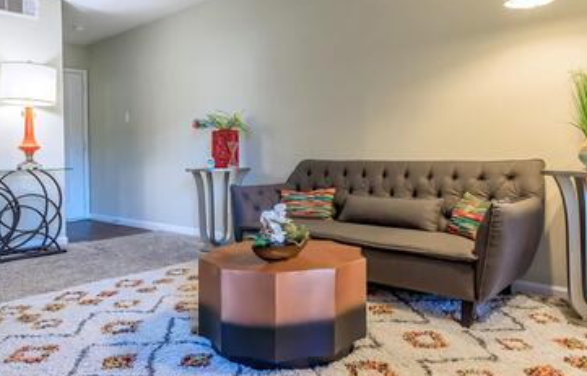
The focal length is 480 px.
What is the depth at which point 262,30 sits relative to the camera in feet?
15.0

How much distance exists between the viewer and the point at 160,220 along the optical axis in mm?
5779

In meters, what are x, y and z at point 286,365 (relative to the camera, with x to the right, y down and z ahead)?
(-0.03, 0.73, 2.01)

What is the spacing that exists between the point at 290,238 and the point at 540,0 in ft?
6.63

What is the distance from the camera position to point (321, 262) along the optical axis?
208 cm

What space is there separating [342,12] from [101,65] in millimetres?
4056

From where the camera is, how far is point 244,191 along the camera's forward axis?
12.0ft

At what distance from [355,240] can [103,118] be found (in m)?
4.95

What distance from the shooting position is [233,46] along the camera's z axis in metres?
4.87

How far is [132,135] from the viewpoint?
615 cm

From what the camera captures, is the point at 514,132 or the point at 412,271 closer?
the point at 412,271

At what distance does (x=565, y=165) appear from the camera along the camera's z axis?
9.53 ft

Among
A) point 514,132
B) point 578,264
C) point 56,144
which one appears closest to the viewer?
point 578,264

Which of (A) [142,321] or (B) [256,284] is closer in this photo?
(B) [256,284]

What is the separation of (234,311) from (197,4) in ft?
13.8

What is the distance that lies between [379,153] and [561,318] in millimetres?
1709

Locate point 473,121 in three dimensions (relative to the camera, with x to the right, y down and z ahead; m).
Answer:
(1.24, -0.46, 3.27)

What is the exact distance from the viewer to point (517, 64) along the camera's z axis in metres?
3.05

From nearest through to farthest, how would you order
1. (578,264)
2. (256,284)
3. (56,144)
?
(256,284)
(578,264)
(56,144)

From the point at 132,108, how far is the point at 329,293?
492 cm

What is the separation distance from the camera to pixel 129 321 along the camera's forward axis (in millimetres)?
2547

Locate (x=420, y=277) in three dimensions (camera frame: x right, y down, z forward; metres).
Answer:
(0.68, 0.47, 2.57)

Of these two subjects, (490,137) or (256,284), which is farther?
(490,137)
